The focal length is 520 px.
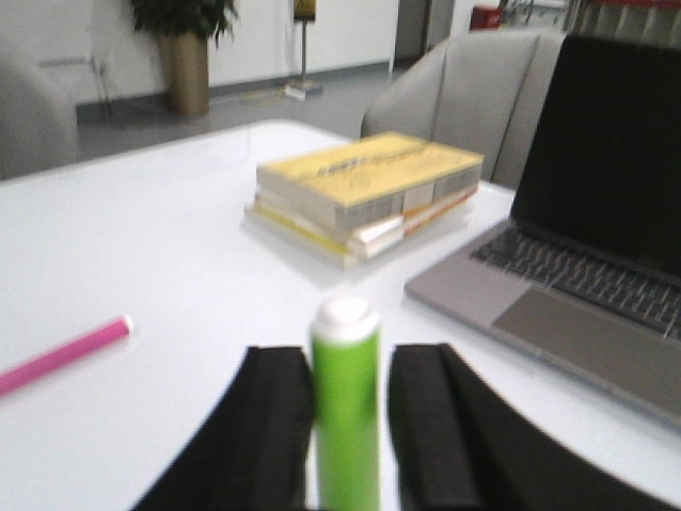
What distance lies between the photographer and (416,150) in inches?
23.96

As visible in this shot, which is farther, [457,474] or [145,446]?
[145,446]

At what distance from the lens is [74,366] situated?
367 millimetres

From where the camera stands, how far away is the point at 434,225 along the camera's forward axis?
1.927ft

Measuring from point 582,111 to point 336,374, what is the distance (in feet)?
1.64

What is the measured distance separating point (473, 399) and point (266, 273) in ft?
1.32

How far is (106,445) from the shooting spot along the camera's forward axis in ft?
1.03

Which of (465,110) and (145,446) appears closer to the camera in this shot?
(145,446)

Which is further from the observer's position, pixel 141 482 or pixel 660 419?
pixel 660 419

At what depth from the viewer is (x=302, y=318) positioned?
429 millimetres

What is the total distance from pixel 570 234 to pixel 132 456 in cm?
45.4

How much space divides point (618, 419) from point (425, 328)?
14.5cm

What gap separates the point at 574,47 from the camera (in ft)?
1.66

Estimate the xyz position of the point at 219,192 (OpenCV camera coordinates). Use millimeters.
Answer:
(-147, -77, 636)

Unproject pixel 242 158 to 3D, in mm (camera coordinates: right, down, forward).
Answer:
(-139, -138, 743)

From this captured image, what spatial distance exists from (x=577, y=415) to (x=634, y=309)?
5.64 inches

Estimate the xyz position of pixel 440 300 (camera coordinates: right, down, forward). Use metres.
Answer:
(0.084, 0.038, 0.446)

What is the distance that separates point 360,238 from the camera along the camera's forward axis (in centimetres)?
47.9

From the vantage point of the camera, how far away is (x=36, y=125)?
0.94 metres

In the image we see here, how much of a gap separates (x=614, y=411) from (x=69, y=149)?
970mm

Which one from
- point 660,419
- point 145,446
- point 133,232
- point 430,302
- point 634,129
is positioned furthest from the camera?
point 133,232

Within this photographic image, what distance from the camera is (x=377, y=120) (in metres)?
0.95

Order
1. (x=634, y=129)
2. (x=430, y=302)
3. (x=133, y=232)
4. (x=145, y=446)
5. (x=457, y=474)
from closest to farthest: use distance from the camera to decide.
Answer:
1. (x=457, y=474)
2. (x=145, y=446)
3. (x=430, y=302)
4. (x=634, y=129)
5. (x=133, y=232)
